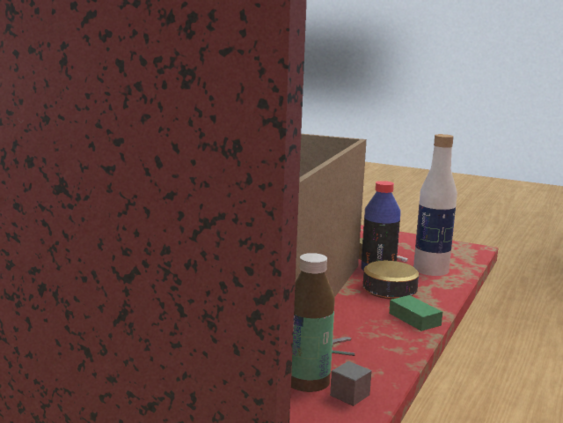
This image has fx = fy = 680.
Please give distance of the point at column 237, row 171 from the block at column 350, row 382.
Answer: Approx. 0.423 m.
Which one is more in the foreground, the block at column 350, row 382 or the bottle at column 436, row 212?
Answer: The block.
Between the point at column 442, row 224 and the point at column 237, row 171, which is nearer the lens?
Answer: The point at column 237, row 171.
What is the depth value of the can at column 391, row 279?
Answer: Approx. 1.025 m.
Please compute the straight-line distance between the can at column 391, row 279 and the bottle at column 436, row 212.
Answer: Approx. 0.159 m.
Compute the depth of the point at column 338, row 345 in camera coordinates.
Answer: Approx. 0.881 m.
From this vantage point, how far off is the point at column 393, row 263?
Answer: Approx. 1.090 m.
